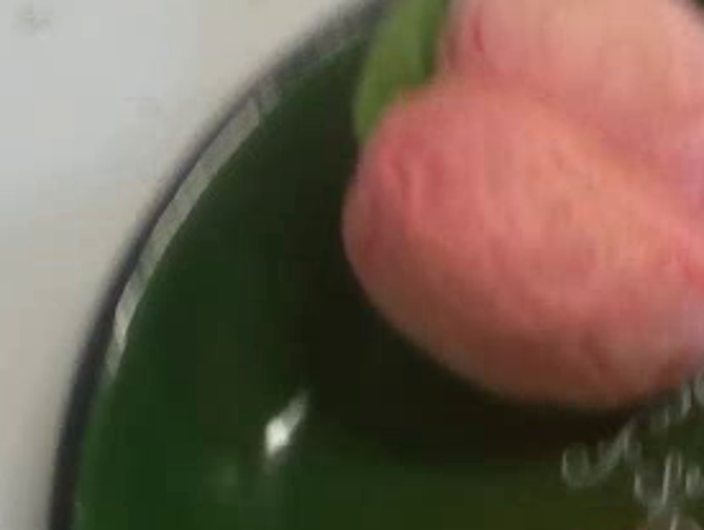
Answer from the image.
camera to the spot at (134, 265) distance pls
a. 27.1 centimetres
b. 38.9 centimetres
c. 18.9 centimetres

a. 27.1 centimetres

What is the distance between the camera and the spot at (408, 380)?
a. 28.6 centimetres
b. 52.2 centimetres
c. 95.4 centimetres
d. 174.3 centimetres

a. 28.6 centimetres

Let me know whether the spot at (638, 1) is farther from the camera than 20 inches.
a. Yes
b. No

b. No

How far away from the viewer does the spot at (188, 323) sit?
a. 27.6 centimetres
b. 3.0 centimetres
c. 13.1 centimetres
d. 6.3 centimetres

a. 27.6 centimetres

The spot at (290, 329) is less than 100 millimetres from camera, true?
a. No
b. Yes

a. No

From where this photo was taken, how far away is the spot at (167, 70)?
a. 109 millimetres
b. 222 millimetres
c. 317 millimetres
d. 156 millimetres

c. 317 millimetres

